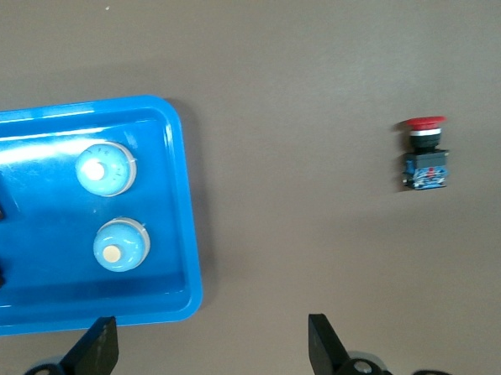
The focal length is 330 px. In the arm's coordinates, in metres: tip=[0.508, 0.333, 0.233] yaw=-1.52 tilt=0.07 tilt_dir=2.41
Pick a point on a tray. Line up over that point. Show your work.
Tray: pixel (57, 289)
Where the gripper would land: (233, 219)
Error right in the image ~ -0.228 m
Error up in the image ~ -0.092 m
Image right, in the arm's axes = (cos(yaw), sin(yaw)) = (cos(-1.52), sin(-1.52)) = (0.051, -0.999)
Image up, in the arm's axes = (-sin(yaw), cos(yaw)) = (0.999, 0.051)
Move = error right * image right + error up * image up = -0.228 * (0.051, -0.999) + (-0.092) * (0.999, 0.051) = (-0.104, 0.223) m
Goal = tip + move = (0.508, 0.333) + (-0.104, 0.223) = (0.404, 0.556) m
Length of the move = sqrt((-0.104)**2 + 0.223**2) = 0.246 m
Lined up before moving (within 0.02 m)? 0.246 >= 0.02, so no
